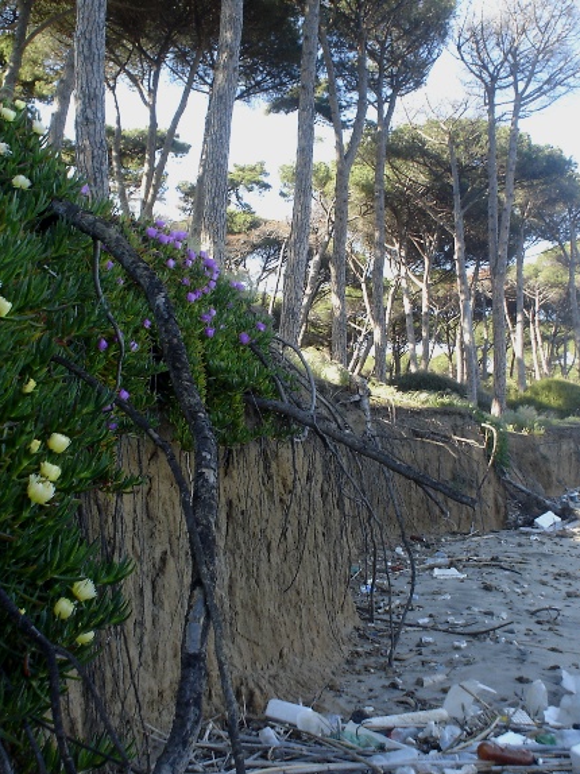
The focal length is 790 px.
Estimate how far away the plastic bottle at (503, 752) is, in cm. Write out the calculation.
Edges: (476, 750), (536, 761)
Real span ≈ 30.7 cm
Apparent span = √((536 − 476)² + (761 − 750)²) = 61 px
Distance from the camera = focal length × real span ÷ apparent span = 790 × 30.7 ÷ 61 = 397.6 cm
